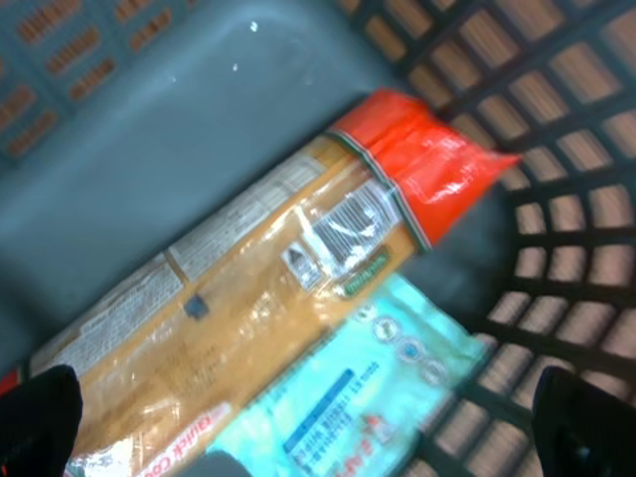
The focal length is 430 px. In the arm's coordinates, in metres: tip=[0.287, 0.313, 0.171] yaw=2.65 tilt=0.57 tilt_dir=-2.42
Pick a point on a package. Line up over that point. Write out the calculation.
Package: at (182, 345)
Where the gripper would land: (247, 330)
Gap right in the picture ≈ -0.028 m
Gap up in the picture ≈ -0.006 m
Picture right, in the arm's axes = (cos(yaw), sin(yaw)) = (cos(2.65), sin(2.65)) = (-0.882, 0.472)
Picture up, in the arm's axes = (-sin(yaw), cos(yaw)) = (-0.472, -0.882)
Move = gap right · picture right + gap up · picture up = -0.028 · (-0.882, 0.472) + (-0.006) · (-0.472, -0.882) = (0.028, -0.008) m
Goal = tip + move = (0.287, 0.313) + (0.028, -0.008) = (0.315, 0.305) m
Distance to move = √(0.028² + (-0.008)²) = 0.029 m
Already lined up (within 0.02 m)? 0.029 ≥ 0.02, so no
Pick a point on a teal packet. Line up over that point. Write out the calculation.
Teal packet: at (331, 423)
Where the gripper would land: (247, 330)
Gap right in the picture ≈ 0.044 m
Gap up in the picture ≈ -0.048 m
Picture right, in the arm's axes = (cos(yaw), sin(yaw)) = (cos(2.65), sin(2.65)) = (-0.882, 0.472)
Picture up, in the arm's axes = (-sin(yaw), cos(yaw)) = (-0.472, -0.882)
Move = gap right · picture right + gap up · picture up = 0.044 · (-0.882, 0.472) + (-0.048) · (-0.472, -0.882) = (-0.016, 0.063) m
Goal = tip + move = (0.287, 0.313) + (-0.016, 0.063) = (0.271, 0.376) m
Distance to move = √((-0.016)² + 0.063²) = 0.065 m
Already lined up (within 0.02 m)? 0.065 ≥ 0.02, so no
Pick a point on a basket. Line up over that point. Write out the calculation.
Basket: at (573, 272)
Where the gripper would land: (247, 330)
Gap right in the picture ≈ 0.161 m
Gap up in the picture ≈ 0.028 m
Picture right, in the arm's axes = (cos(yaw), sin(yaw)) = (cos(2.65), sin(2.65)) = (-0.882, 0.472)
Picture up, in the arm's axes = (-sin(yaw), cos(yaw)) = (-0.472, -0.882)
Move = gap right · picture right + gap up · picture up = 0.161 · (-0.882, 0.472) + 0.028 · (-0.472, -0.882) = (-0.155, 0.051) m
Goal = tip + move = (0.287, 0.313) + (-0.155, 0.051) = (0.132, 0.364) m
Distance to move = √((-0.155)² + 0.051²) = 0.163 m
Already lined up (within 0.02 m)? 0.163 ≥ 0.02, so no
